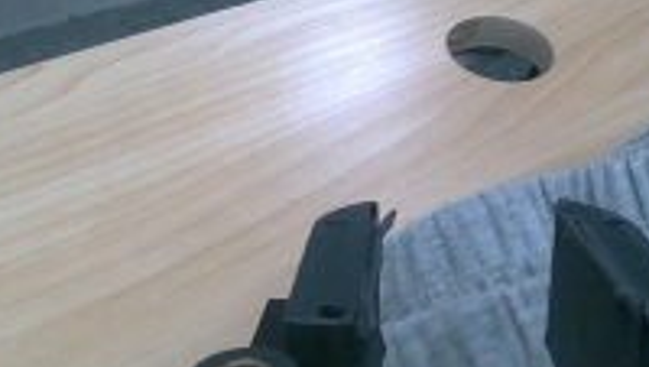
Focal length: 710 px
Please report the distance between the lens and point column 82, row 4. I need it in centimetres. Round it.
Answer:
137
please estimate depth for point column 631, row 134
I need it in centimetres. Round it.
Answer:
28
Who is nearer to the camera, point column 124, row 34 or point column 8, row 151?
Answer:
point column 8, row 151
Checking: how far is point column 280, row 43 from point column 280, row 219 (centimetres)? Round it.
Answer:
10
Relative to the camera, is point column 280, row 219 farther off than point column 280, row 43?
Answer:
Nope
